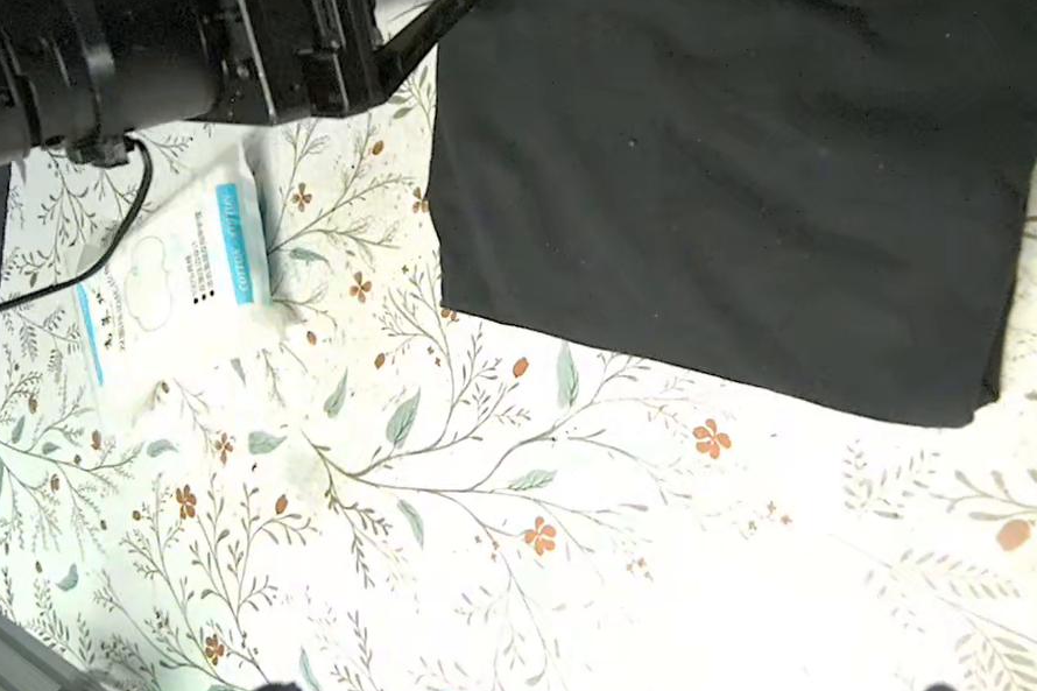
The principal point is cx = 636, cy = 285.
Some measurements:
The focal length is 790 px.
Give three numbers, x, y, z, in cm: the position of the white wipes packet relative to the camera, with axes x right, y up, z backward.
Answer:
(-22.2, -1.2, -40.5)
